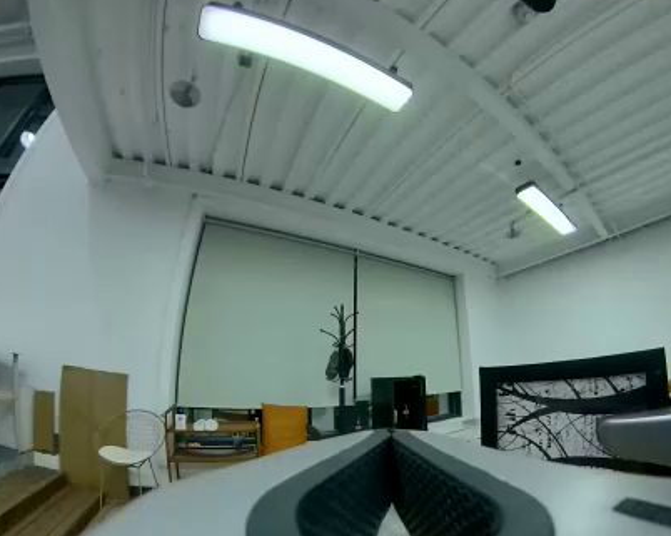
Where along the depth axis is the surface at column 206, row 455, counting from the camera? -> 5.2 feet.
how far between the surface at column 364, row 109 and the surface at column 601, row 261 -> 12.1 feet.
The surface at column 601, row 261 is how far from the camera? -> 7.8 feet.
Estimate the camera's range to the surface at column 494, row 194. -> 7.9 feet.
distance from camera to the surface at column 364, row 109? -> 6.0 feet.
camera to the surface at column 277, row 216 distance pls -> 9.0 feet.
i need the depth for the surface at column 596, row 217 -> 6.7 feet.
